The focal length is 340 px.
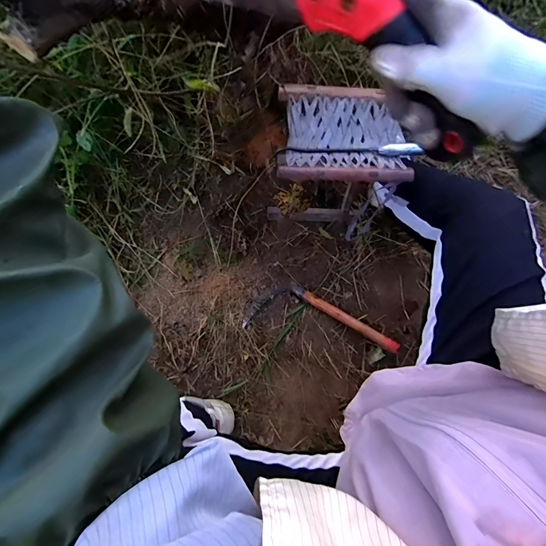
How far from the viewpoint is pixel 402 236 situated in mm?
904

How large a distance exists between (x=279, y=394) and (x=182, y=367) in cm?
24.0

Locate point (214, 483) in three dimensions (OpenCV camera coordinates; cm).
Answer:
(-3.4, 12.1, 19.6)

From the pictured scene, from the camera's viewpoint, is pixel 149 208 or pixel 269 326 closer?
pixel 269 326

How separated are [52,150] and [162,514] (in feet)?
0.634

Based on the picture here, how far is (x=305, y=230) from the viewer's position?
0.928 meters

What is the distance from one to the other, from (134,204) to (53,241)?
846 mm

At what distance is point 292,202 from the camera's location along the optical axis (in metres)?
0.745

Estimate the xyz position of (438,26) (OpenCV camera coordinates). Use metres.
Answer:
(0.112, -0.166, 0.230)

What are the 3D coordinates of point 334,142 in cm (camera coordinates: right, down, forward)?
(12.8, -27.4, 71.5)

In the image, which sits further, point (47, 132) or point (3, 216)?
point (47, 132)

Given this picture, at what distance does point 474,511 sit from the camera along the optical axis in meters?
0.173

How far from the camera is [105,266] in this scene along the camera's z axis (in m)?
0.196

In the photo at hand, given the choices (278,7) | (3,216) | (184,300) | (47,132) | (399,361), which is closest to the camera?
(3,216)

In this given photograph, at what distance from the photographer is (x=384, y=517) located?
0.710 ft

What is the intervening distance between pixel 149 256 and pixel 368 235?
592mm

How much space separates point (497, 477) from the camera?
18.4cm

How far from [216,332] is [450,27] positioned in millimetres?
745

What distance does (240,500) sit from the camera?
0.698ft

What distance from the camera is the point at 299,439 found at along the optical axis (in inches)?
29.63

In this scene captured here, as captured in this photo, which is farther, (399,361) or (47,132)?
(399,361)

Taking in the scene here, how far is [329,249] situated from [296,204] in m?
0.208

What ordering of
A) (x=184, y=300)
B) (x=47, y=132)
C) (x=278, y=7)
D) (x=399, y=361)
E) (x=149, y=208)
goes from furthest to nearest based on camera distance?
(x=149, y=208) → (x=184, y=300) → (x=399, y=361) → (x=278, y=7) → (x=47, y=132)
